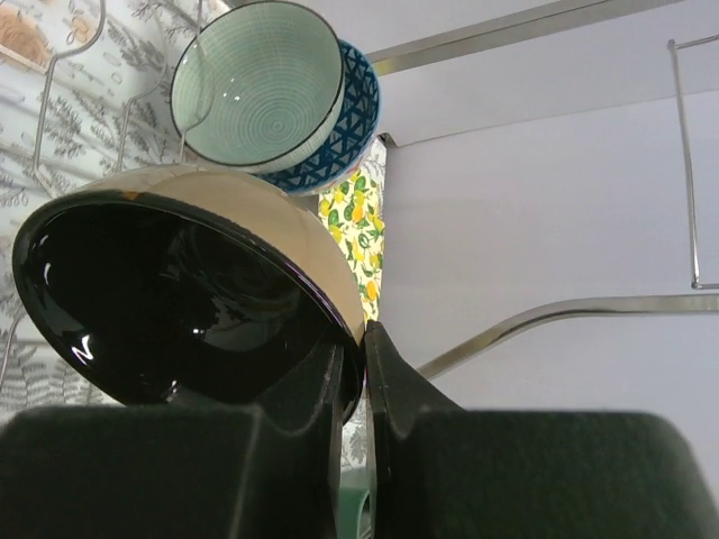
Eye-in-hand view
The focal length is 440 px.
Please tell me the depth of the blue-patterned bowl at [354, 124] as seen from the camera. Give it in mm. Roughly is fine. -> 287
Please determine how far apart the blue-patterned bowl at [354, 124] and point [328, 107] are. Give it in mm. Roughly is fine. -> 26
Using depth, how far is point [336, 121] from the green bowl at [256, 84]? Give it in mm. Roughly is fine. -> 59
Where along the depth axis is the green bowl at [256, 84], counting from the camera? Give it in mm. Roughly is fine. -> 290
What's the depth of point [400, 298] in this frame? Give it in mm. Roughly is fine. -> 644
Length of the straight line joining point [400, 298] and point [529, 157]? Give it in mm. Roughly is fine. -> 268
